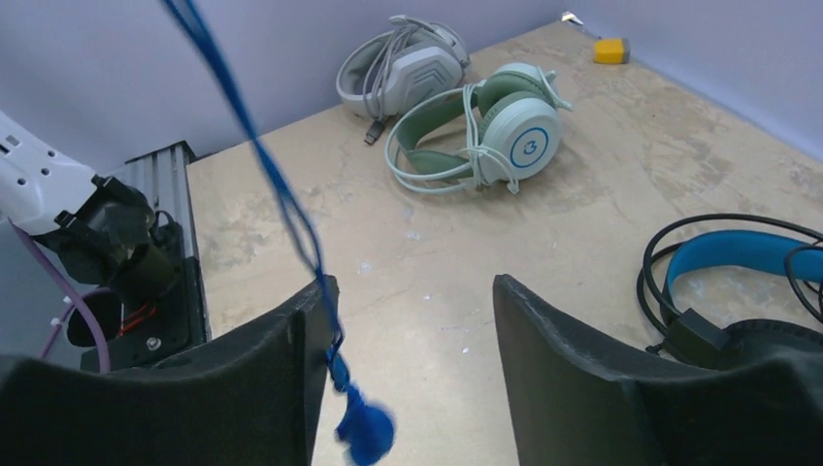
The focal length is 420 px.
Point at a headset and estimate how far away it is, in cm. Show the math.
Pixel: (512, 143)
Endpoints: (396, 178), (570, 103)
Apparent size = sqrt((570 - 396)**2 + (178 - 103)**2) = 189 px
Real size ~ 22.6 cm
Distance = focal length * real size / apparent size = 420 * 22.6 / 189 = 50.2 cm
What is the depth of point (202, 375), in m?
0.06
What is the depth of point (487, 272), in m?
0.45
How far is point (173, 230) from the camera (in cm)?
54.6
